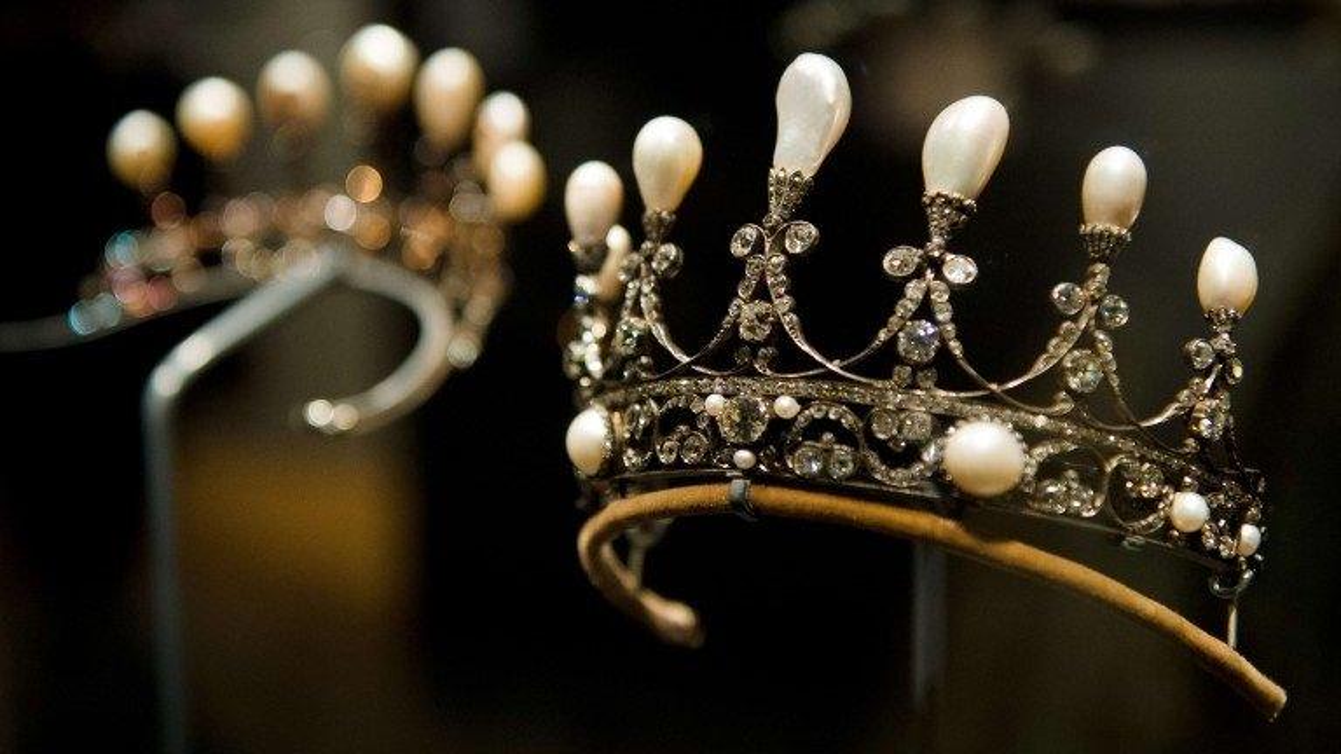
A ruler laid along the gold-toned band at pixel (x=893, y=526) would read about 154 millimeters.
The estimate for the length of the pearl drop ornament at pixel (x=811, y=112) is 25 millimeters.
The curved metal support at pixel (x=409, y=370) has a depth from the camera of 770 millimeters.
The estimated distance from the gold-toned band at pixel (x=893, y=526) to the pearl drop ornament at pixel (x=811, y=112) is 90 millimeters.
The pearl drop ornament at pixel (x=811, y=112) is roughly 15 millimeters across.
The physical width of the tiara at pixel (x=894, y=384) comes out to 152 millimeters.
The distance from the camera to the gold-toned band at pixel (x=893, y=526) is 507 millimeters.
